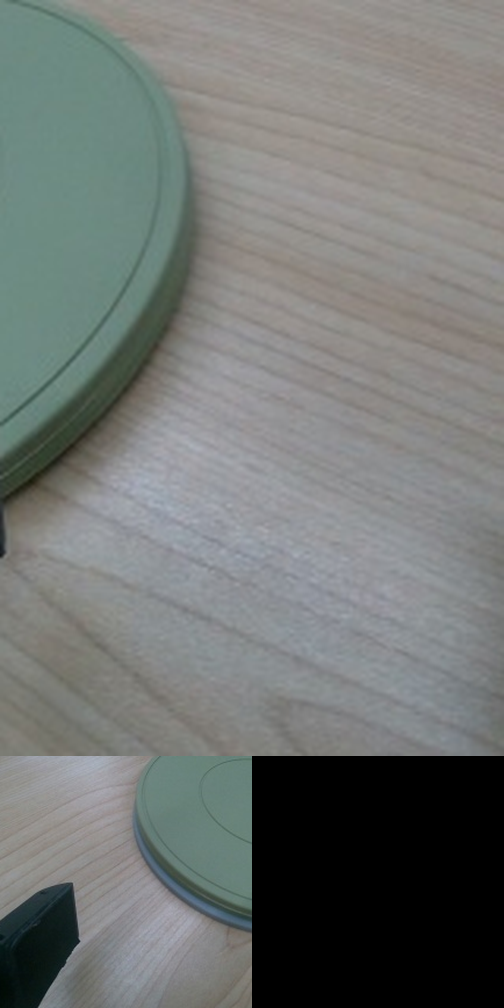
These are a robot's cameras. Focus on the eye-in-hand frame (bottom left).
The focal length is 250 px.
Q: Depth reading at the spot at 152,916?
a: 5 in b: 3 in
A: a
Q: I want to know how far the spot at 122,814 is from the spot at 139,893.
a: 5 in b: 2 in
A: b
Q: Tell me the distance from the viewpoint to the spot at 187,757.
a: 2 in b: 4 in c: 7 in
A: c
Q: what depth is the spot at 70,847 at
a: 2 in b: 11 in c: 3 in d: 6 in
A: d
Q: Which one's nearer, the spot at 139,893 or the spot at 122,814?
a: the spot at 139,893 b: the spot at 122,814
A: a
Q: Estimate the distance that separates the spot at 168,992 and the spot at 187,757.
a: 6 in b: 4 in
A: a
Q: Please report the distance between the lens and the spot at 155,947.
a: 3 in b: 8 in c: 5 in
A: c
